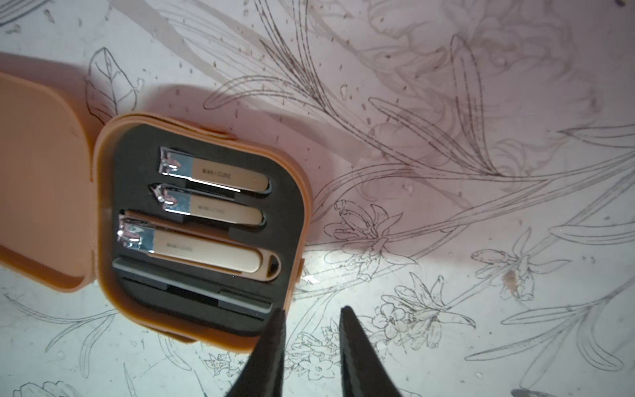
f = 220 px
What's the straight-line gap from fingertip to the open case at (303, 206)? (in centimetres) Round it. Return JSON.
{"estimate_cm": 5}
